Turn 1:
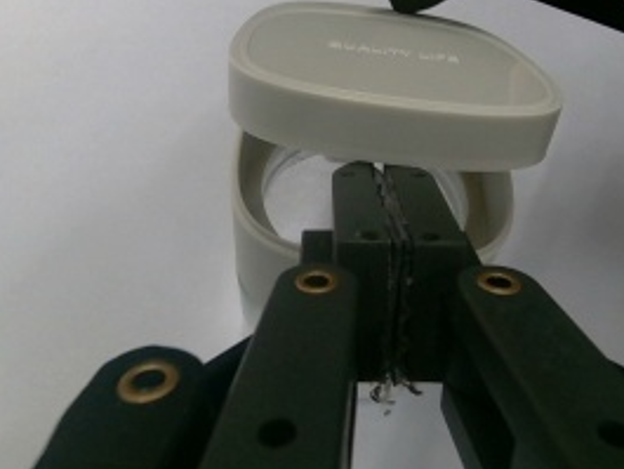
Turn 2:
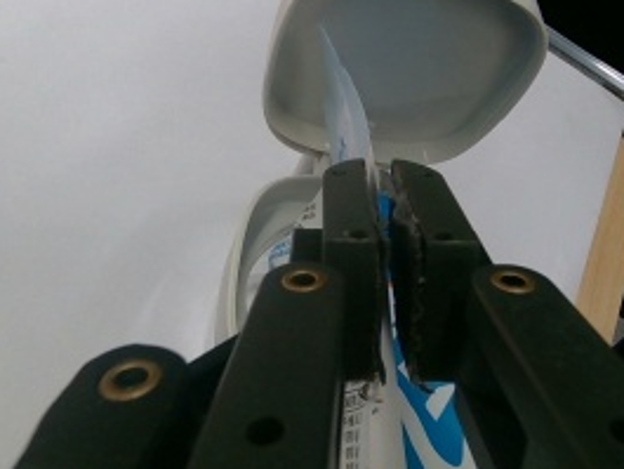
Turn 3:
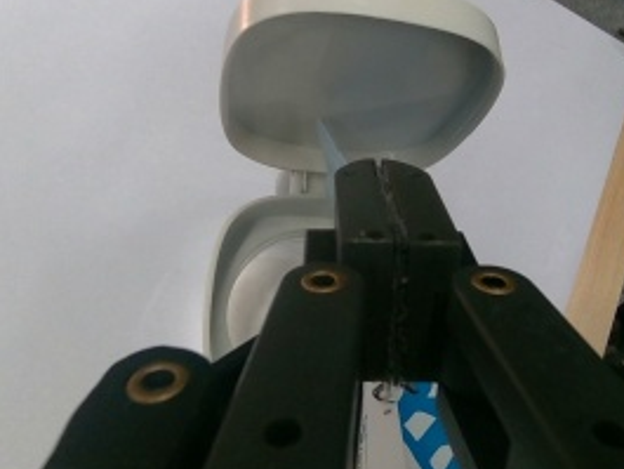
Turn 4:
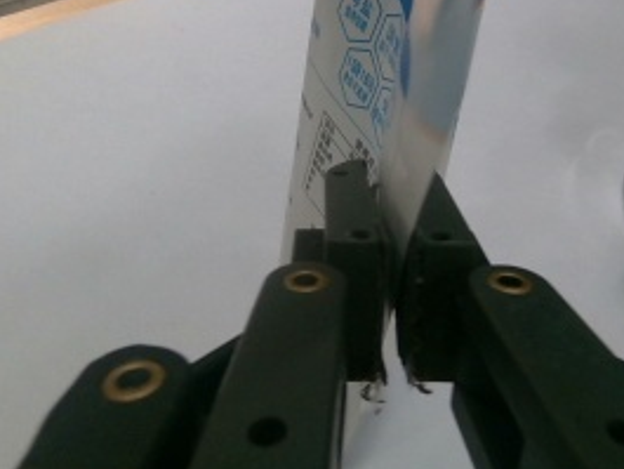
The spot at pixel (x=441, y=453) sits 7.4 inches from the camera.
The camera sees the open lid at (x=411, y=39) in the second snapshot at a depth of 5.5 inches.
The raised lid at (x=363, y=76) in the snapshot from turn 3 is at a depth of 5.5 inches.
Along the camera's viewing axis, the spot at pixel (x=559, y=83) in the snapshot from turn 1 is 12.8 inches out.
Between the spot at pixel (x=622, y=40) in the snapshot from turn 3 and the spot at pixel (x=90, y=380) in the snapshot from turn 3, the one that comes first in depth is the spot at pixel (x=90, y=380) in the snapshot from turn 3.
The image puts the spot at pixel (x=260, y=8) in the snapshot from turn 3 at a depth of 4.5 inches.
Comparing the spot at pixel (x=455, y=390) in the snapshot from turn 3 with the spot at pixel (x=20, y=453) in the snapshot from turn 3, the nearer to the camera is the spot at pixel (x=455, y=390) in the snapshot from turn 3.
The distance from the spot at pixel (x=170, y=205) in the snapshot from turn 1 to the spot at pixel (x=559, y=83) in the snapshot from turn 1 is 10.2 inches.
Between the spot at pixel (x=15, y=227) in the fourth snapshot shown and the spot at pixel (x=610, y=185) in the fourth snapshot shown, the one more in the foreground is the spot at pixel (x=15, y=227) in the fourth snapshot shown.
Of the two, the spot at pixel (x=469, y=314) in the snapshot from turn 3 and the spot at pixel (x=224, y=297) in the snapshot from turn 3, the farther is the spot at pixel (x=224, y=297) in the snapshot from turn 3.
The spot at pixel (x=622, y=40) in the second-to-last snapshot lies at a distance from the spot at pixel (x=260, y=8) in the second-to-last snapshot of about 14.7 inches.
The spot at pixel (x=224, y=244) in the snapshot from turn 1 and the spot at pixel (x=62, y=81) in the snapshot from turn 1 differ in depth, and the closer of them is the spot at pixel (x=224, y=244) in the snapshot from turn 1.
